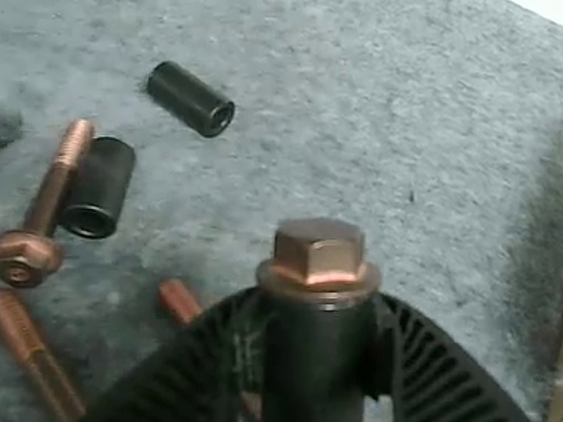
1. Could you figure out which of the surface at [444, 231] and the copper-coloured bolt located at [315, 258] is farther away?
the surface at [444, 231]
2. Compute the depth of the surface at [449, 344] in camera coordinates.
10.8 cm
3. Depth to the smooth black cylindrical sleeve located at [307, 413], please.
11.6 cm
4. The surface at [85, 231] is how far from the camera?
23.4 cm
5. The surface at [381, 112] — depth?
31.3 cm
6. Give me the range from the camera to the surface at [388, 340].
11.5 cm
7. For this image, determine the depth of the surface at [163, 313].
22.2 cm
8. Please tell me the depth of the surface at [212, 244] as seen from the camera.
24.3 cm
